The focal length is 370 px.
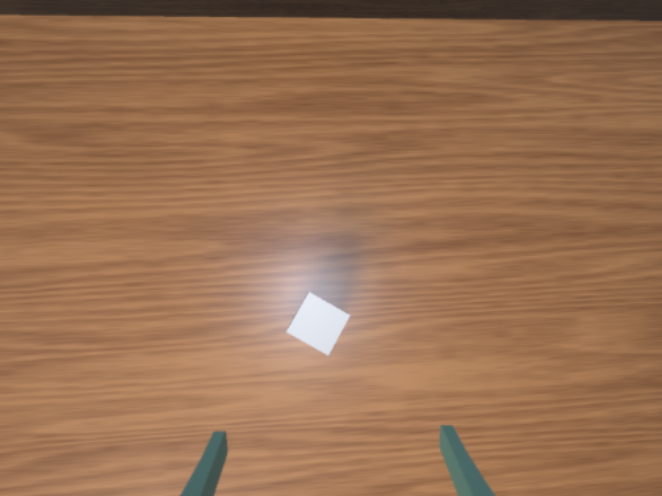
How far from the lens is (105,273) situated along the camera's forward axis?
0.302m

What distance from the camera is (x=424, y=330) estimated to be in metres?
0.316

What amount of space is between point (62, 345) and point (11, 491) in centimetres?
11.0

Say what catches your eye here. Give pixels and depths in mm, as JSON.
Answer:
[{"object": "block", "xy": [318, 323], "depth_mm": 274}]

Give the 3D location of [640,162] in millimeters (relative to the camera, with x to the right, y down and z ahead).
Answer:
(291, -81, 348)

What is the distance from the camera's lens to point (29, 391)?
289mm

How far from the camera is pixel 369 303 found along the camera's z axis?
315mm

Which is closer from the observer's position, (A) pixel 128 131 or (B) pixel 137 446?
(B) pixel 137 446

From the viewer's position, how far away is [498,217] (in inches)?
13.06

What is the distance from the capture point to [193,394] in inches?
11.70

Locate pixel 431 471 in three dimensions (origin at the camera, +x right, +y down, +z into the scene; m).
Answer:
(0.082, 0.183, 0.304)

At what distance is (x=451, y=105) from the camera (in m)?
0.340

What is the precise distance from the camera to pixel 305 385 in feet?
0.998

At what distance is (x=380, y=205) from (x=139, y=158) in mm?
209

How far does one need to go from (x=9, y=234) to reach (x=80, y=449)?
0.180m

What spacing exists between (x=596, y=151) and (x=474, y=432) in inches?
10.96

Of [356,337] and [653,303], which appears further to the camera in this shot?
[653,303]
